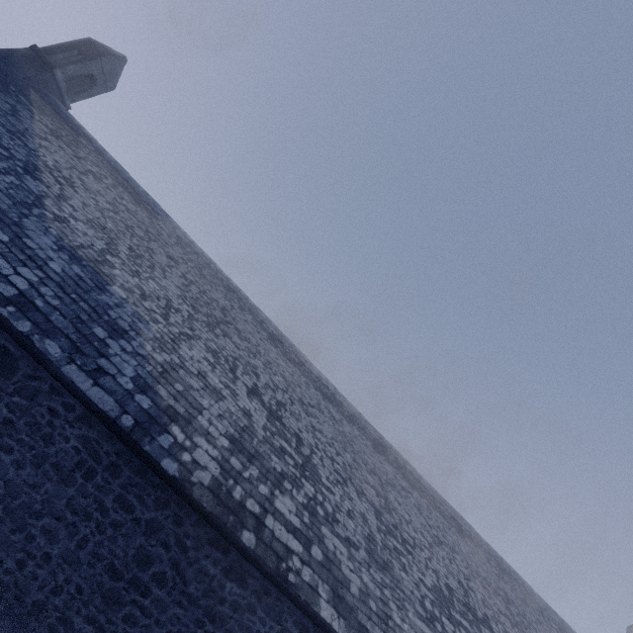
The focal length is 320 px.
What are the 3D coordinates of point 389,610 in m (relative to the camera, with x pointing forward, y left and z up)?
(7.53, -1.73, -7.00)

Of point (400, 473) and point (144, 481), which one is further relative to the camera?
point (400, 473)

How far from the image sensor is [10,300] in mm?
5781

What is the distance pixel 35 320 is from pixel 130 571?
471 cm

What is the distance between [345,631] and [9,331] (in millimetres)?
8372

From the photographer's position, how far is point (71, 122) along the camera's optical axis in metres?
13.2

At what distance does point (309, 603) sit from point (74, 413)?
5.61 m

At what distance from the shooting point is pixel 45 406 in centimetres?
550

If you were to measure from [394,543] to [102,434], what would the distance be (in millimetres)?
8901

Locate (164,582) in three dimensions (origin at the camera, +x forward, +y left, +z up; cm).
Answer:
(545, 261, -457)

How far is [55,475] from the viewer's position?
5.29 meters

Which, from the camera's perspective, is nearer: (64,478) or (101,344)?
(64,478)

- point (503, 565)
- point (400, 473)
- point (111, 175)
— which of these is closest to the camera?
point (111, 175)

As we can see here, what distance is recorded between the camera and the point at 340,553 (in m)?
7.62

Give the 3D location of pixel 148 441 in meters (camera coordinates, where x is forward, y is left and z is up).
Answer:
(5.88, 3.12, -2.33)

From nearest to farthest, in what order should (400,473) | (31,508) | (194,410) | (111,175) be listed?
(31,508), (194,410), (111,175), (400,473)

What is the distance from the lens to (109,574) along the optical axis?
17.1 ft

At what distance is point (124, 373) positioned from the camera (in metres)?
6.54

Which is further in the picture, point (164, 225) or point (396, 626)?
point (164, 225)

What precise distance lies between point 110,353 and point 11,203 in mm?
4568

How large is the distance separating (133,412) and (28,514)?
198 cm

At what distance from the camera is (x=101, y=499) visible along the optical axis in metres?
5.43

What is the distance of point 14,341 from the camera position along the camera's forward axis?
5617 mm
